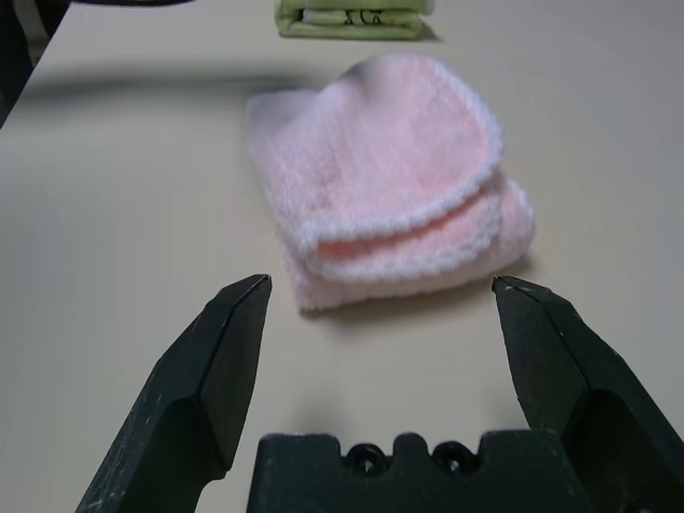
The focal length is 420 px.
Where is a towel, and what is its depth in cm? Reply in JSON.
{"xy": [300, 18], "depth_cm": 45.6}
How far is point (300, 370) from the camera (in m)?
0.170
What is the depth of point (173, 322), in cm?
18.2
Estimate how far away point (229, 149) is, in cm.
28.5
